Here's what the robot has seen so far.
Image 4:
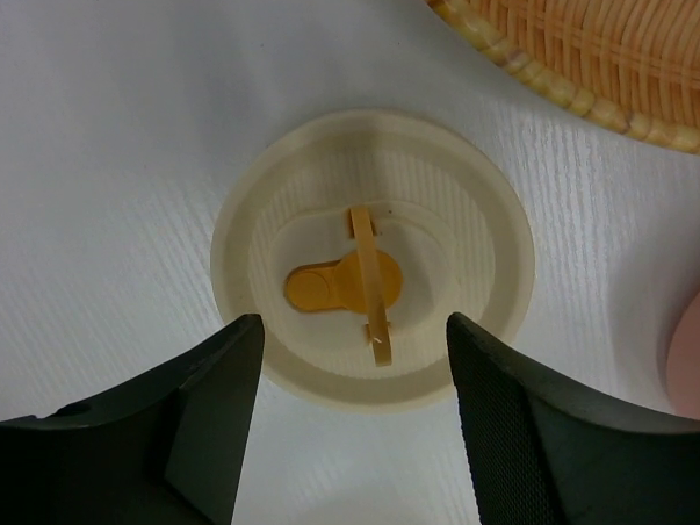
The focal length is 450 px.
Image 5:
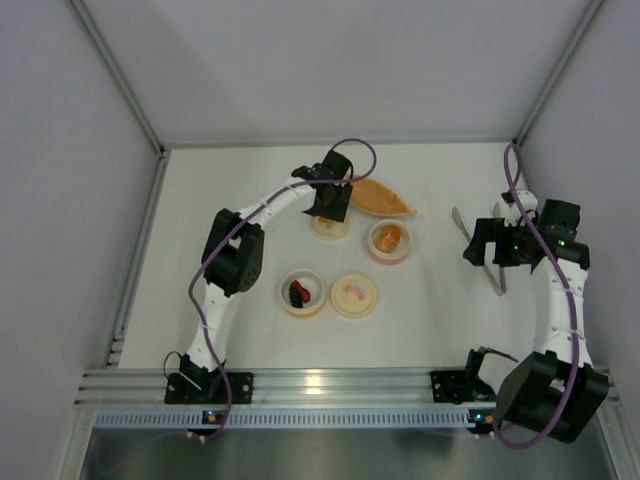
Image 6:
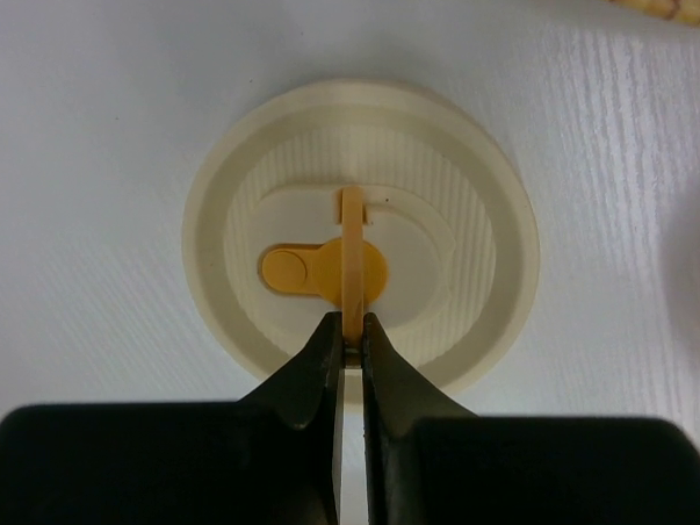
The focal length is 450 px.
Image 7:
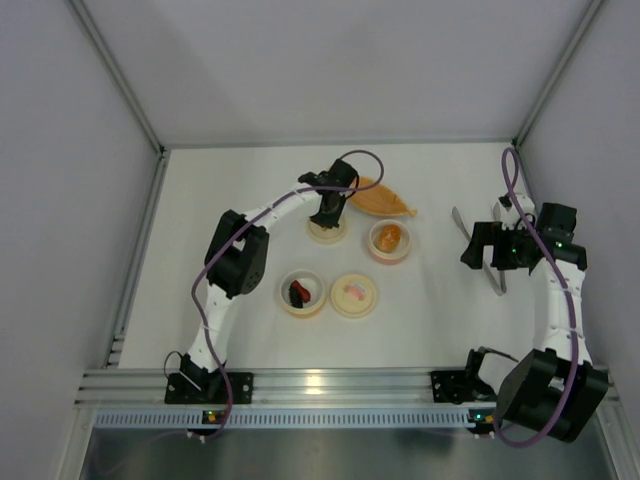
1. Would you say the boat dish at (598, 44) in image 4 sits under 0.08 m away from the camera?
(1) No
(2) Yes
1
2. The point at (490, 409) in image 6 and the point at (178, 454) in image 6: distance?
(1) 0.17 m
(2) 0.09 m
1
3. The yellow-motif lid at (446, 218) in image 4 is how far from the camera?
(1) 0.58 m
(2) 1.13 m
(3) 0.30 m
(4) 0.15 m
4
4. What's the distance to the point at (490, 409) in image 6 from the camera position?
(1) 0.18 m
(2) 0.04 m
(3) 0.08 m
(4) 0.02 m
1
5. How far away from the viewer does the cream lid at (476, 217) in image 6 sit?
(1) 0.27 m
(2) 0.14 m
2
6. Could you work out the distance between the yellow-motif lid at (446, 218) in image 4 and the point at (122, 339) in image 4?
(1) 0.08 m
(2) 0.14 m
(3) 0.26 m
2
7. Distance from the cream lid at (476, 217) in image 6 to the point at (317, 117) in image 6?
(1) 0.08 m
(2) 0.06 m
2
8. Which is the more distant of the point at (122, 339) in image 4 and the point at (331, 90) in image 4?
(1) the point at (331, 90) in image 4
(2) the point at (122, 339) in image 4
2
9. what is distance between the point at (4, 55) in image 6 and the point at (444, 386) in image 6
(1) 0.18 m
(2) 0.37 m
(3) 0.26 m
1
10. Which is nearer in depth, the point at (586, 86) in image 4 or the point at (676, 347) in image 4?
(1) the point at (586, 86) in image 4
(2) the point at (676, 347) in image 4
1
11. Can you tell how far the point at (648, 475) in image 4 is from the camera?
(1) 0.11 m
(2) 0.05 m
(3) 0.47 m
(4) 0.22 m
2
